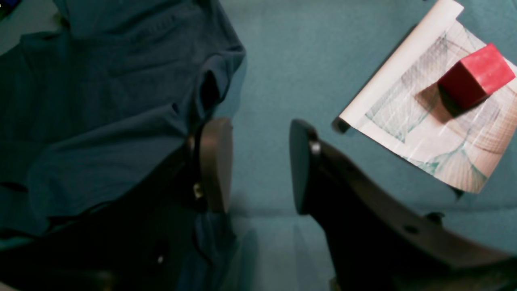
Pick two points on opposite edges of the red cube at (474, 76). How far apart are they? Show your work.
Actual size: about 3.1 cm
Opposite edges: (462, 58), (487, 95)
Size in pixels = sqrt((487 - 462)^2 + (95 - 58)^2) = 45 px
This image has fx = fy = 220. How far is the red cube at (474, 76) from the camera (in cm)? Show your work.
Distance = focal length * actual size / size in pixels = 220 * 3.1 / 45 = 15.2 cm
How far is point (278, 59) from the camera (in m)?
0.214
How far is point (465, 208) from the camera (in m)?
0.160
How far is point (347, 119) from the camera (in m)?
0.187
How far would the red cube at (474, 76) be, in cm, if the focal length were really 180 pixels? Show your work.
Distance = focal length * actual size / size in pixels = 180 * 3.1 / 45 = 12.4 cm
